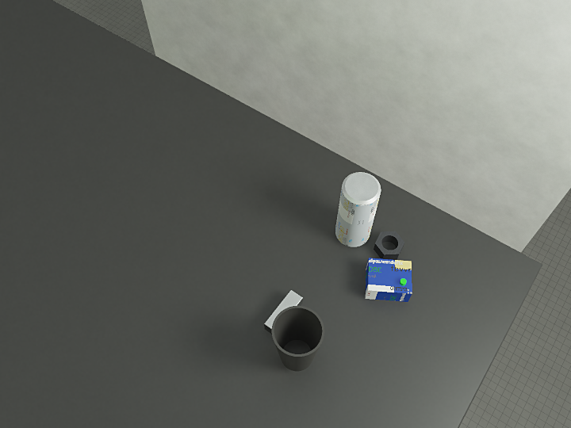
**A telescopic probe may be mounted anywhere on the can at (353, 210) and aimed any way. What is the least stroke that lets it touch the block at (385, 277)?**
about 3 cm

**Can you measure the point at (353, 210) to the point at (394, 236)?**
about 12 cm

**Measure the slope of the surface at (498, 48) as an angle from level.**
about 90 degrees

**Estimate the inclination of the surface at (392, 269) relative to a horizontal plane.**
about 0 degrees

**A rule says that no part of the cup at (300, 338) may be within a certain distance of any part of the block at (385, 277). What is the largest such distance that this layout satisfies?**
about 10 cm

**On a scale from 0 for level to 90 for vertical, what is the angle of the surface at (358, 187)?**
about 0 degrees

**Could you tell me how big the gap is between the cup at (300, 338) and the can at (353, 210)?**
about 15 cm

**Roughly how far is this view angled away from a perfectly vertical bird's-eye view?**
about 30 degrees

